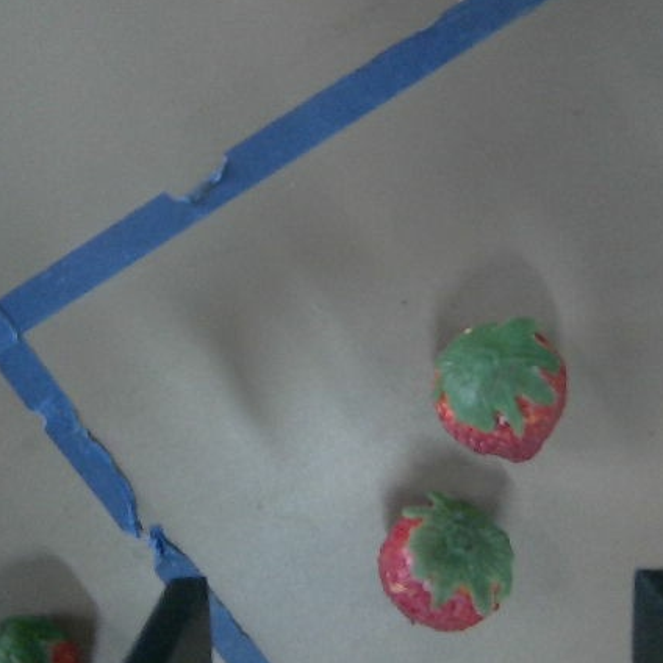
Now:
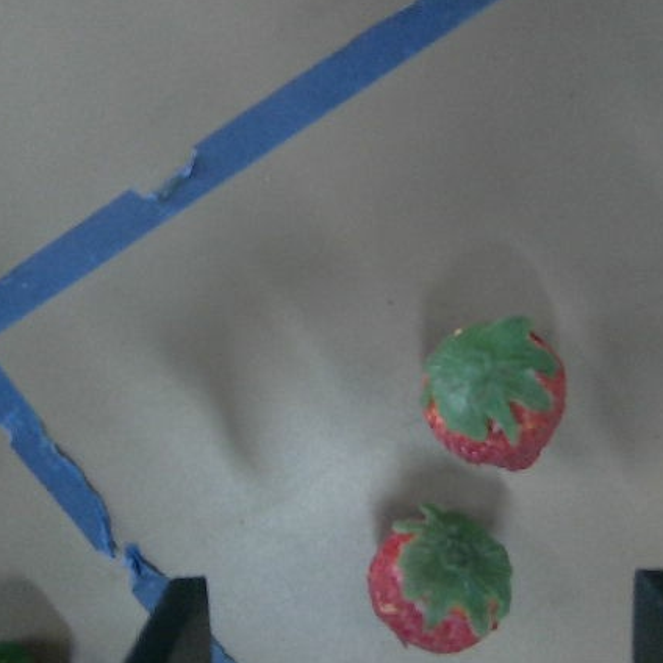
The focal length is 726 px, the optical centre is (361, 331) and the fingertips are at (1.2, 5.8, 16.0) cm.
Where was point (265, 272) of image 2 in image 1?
[288, 272]
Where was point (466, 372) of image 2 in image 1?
[476, 368]
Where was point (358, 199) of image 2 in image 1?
[377, 205]
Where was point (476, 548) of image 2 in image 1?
[480, 533]
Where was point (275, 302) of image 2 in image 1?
[297, 300]
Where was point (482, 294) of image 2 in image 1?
[491, 296]
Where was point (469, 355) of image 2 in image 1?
[479, 353]
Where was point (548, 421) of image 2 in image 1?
[550, 415]
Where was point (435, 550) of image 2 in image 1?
[443, 534]
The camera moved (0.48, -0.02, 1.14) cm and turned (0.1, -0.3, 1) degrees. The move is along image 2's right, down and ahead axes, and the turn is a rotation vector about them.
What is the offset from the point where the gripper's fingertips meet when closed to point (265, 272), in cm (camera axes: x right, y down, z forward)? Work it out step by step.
In image 1: (288, 272)
Lens distortion: small
Without the rotation = (288, 272) rotated by (-0.1, 0.3, -1) degrees = (291, 275)
Shift in x = 291 - 265 = 26 px
Pixels from centre = 291 - 361 = -70 px
Depth = (focal length * move right - pixels from centre * move ahead) / shift = (726 * 0.48 - (-70) * 1.14) / 26 = (348.48 - (-79.8)) / 26 = 428.28 / 26 = 16.5 cm
Right of the camera = (x - centre x) * depth / focal length = (265 - 361) * 16.5 / 726 = -2.2 cm
Down from the camera = (y - centre y) * depth / focal length = (272 - 331) * 16.5 / 726 = -1.3 cm
Offset = (right, down, depth) - fingertips = (-2.2, -1.3, 16.5) - (1.2, 5.8, 16.0) = (-3.4, -7.1, 0.5) cm
Between the fingers? no
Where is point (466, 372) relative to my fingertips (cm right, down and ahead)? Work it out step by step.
In image 1: (476, 368)
Lens distortion: small
Without the rotation = (476, 368) rotated by (-0.1, 0.3, -1) degrees = (481, 367)
Shift in x = 481 - 466 = 15 px
Pixels from centre = 481 - 361 = 120 px
Depth = (focal length * move right - pixels from centre * move ahead) / shift = (726 * 0.48 - 120 * 1.14) / 15 = (348.48 - 136.8) / 15 = 211.68 / 15 = 14.1 cm
Right of the camera = (x - centre x) * depth / focal length = (466 - 361) * 14.1 / 726 = 2.0 cm
Down from the camera = (y - centre y) * depth / focal length = (372 - 331) * 14.1 / 726 = 0.8 cm
Offset = (right, down, depth) - fingertips = (2.0, 0.8, 14.1) - (1.2, 5.8, 16.0) = (0.8, -5.0, -1.9) cm
Between the fingers? no
